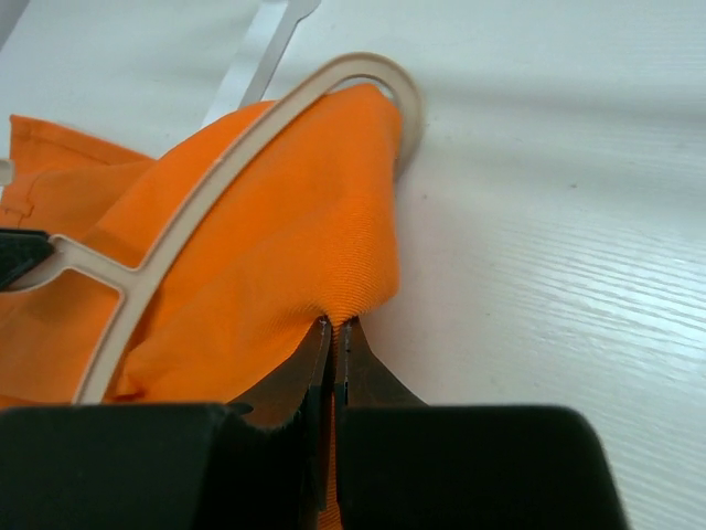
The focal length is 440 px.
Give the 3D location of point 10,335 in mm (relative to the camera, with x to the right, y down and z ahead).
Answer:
(-238, 46, 298)

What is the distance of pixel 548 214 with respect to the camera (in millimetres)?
249

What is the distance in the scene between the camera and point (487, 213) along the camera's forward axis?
26.5 cm

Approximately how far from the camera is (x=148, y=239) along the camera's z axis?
0.959 feet

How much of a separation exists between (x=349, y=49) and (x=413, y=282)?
0.209 m

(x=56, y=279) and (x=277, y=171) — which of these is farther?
(x=56, y=279)

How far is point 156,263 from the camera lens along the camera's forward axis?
28.1 cm

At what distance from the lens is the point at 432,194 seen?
28.3 cm

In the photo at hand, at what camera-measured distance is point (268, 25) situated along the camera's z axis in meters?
0.378

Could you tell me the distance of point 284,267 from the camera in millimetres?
162

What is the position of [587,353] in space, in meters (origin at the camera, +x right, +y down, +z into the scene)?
(0.118, 0.044, 0.220)

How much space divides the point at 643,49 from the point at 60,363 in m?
0.415

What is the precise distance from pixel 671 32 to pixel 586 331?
18.5cm

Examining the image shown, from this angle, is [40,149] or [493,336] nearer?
[493,336]

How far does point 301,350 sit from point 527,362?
0.536 feet

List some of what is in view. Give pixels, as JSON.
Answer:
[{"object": "trousers", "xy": [276, 244]}]

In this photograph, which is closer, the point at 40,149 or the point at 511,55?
the point at 511,55

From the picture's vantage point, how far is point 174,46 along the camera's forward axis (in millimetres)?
456
